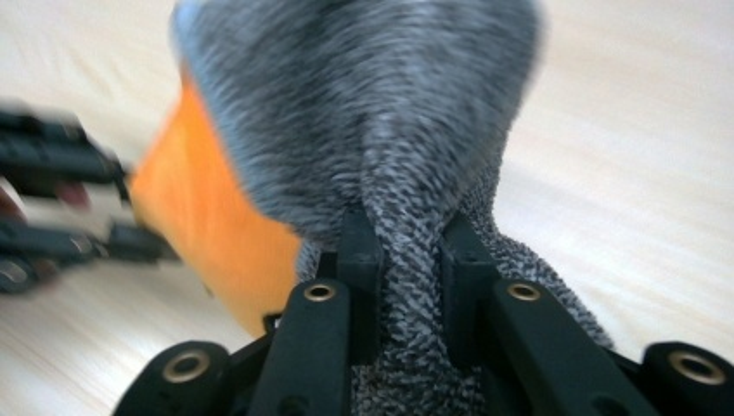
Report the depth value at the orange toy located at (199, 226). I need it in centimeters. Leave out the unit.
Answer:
14.2
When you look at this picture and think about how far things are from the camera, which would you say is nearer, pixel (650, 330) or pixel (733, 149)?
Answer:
pixel (650, 330)
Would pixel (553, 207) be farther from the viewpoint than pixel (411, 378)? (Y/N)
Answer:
Y
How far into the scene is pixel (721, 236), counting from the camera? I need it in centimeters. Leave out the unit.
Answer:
22.2
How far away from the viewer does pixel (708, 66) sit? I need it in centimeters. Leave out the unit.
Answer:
27.5
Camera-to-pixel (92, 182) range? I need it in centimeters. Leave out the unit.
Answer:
17.2
